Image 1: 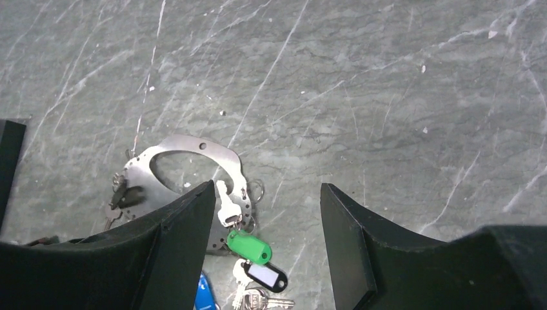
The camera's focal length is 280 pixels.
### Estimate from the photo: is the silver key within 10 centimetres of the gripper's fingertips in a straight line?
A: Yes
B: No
B

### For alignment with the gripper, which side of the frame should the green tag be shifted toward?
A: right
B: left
A

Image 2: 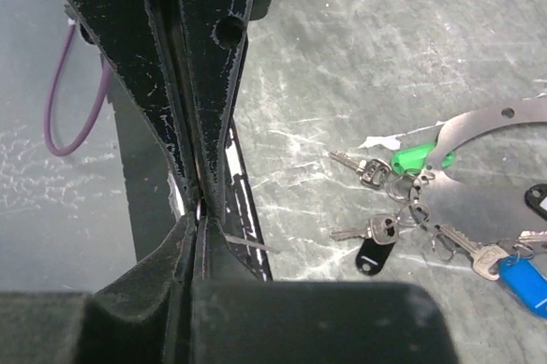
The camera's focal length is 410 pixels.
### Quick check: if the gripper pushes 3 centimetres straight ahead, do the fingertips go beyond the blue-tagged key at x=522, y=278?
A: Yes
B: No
B

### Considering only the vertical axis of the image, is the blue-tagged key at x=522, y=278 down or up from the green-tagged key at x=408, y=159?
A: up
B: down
B

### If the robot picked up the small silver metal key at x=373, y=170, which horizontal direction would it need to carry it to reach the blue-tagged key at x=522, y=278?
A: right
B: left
A

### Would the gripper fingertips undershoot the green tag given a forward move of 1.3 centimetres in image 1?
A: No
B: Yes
B

